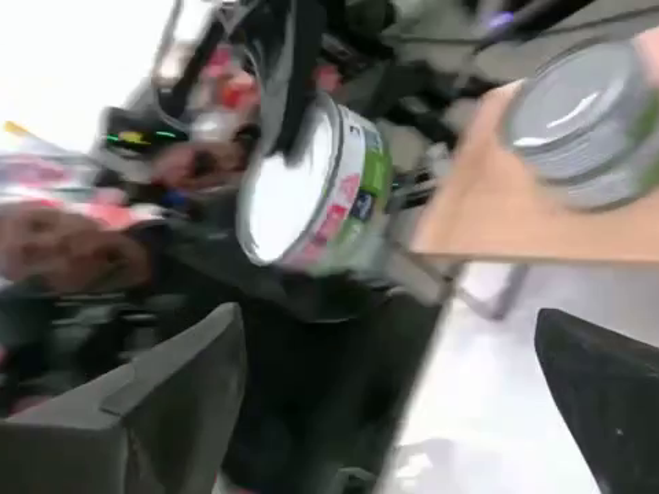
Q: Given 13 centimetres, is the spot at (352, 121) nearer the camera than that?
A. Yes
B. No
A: B
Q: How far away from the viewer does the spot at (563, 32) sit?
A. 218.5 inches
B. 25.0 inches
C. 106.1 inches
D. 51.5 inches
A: B
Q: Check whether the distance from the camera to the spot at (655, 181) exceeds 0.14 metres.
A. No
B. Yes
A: B
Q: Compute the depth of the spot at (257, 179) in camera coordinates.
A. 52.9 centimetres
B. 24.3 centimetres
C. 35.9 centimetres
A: B
